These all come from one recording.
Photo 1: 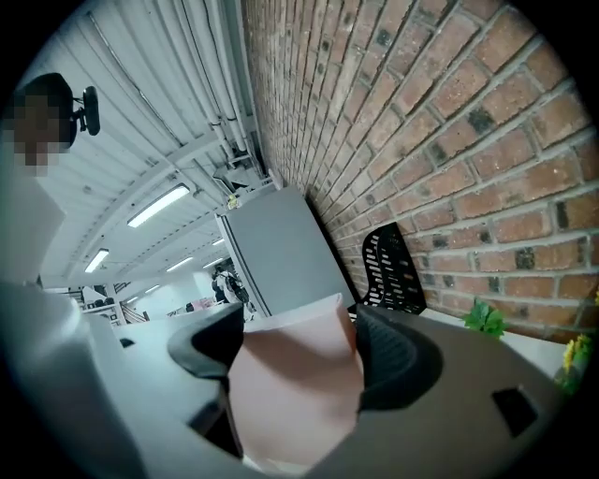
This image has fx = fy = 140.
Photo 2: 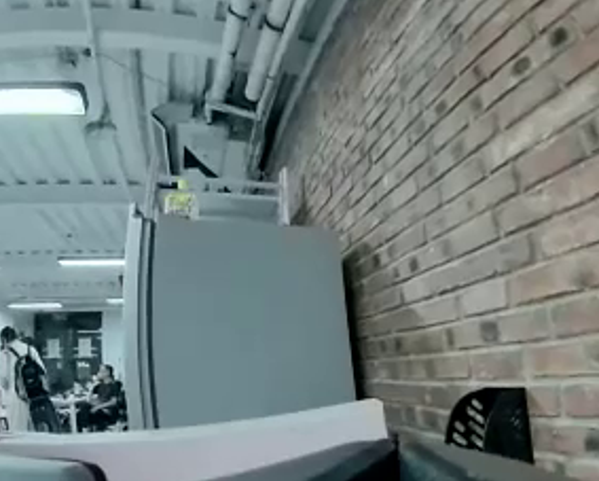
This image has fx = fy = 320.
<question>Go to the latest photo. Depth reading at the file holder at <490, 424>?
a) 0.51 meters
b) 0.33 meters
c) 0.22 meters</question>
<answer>b</answer>
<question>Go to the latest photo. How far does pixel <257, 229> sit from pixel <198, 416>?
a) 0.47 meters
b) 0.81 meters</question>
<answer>a</answer>
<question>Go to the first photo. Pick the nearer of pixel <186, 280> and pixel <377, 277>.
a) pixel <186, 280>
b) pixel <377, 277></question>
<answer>b</answer>
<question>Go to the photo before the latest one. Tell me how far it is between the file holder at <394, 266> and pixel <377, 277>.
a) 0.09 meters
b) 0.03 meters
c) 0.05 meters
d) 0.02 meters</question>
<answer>a</answer>
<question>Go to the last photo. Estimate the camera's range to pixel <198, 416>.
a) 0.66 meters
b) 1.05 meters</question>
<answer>a</answer>
